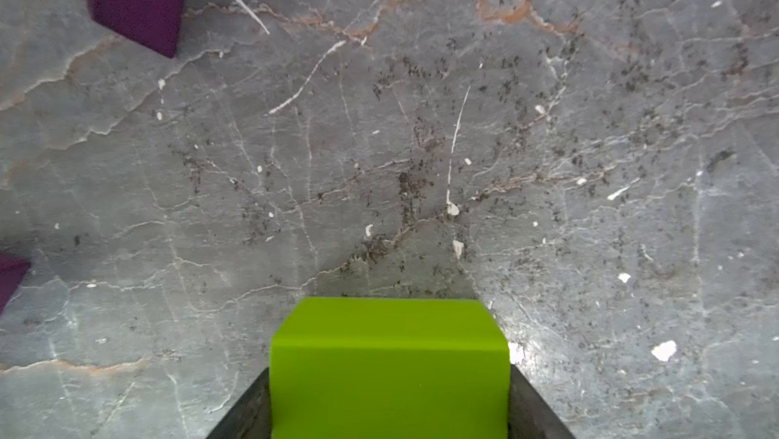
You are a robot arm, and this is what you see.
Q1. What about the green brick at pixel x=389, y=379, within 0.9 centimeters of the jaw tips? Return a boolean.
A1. False

